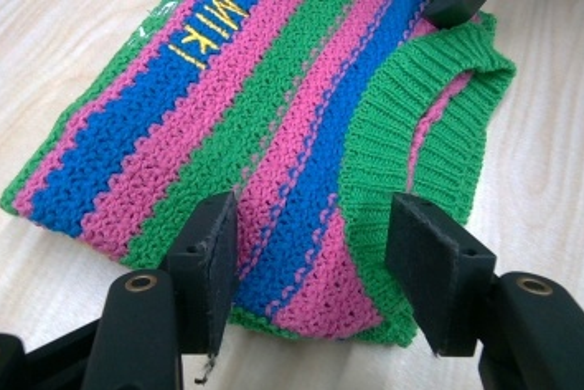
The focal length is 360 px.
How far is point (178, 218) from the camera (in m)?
0.095
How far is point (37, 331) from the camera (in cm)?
10.7
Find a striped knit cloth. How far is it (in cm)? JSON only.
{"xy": [309, 104], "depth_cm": 11.2}
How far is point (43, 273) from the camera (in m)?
0.113
